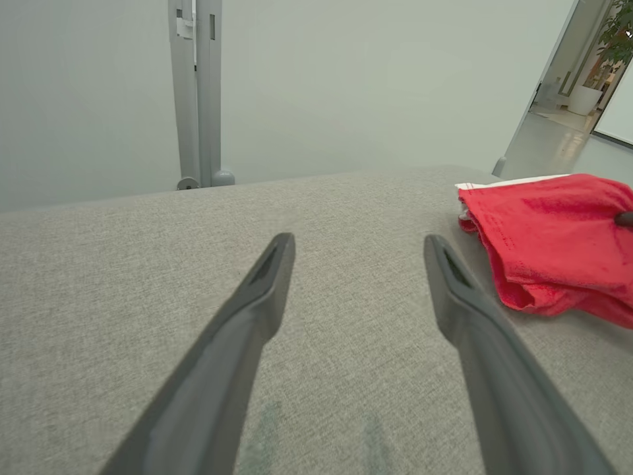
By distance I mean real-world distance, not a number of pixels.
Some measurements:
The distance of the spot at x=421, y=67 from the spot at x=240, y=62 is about 42.5 centimetres.
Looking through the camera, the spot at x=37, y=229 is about 24.3 centimetres away.
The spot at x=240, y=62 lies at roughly 54.4 centimetres from the camera.
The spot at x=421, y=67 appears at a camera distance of 72.0 centimetres.
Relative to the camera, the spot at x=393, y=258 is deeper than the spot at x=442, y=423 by 10.4 centimetres.
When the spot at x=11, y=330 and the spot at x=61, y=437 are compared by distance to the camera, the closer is the spot at x=61, y=437.
